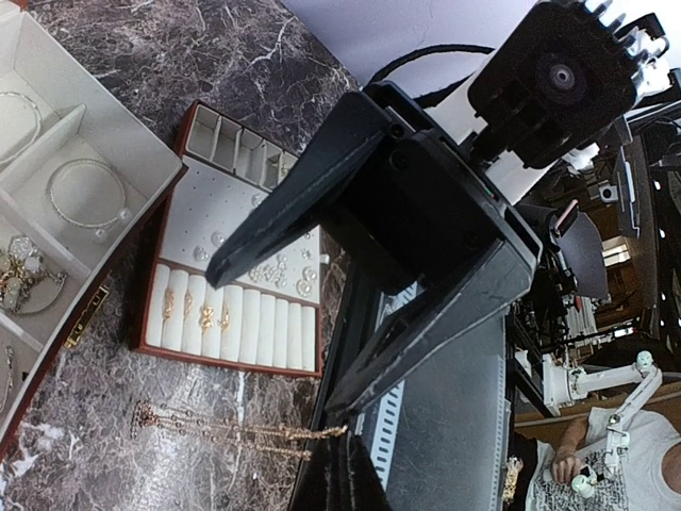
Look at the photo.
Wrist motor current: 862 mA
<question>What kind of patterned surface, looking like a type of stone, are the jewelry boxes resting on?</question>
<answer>Marble</answer>
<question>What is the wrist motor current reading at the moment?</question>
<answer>The wrist motor current is 862 mA.</answer>
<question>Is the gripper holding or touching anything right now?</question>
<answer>The tip of one finger appears to be touching the end of a gold-colored chain.</answer>
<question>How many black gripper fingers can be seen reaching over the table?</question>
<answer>Two fingers</answer>
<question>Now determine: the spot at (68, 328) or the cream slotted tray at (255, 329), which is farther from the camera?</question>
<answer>The cream slotted tray at (255, 329)</answer>
